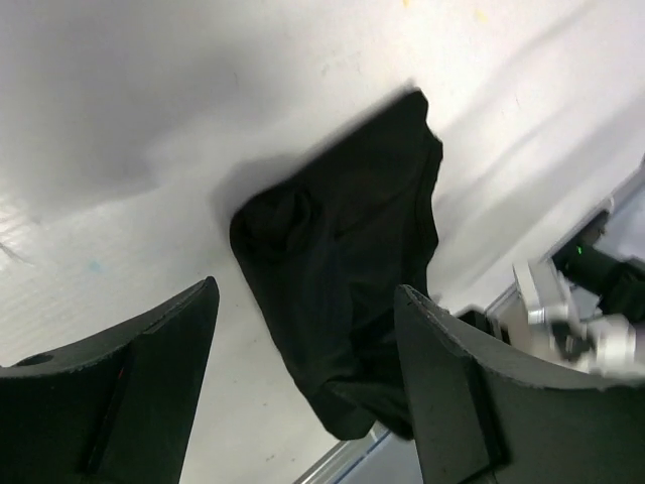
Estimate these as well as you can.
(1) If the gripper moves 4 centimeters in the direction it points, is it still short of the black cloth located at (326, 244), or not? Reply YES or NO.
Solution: YES
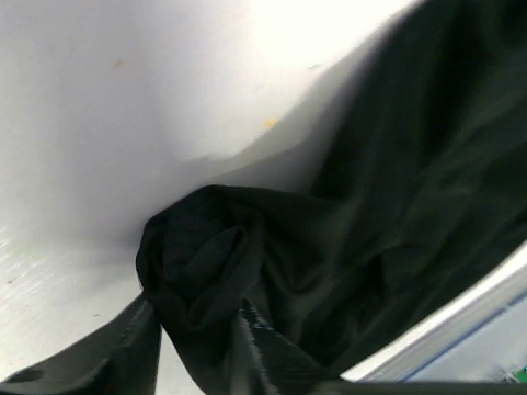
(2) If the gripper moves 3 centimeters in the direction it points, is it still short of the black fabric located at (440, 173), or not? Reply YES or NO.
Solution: YES
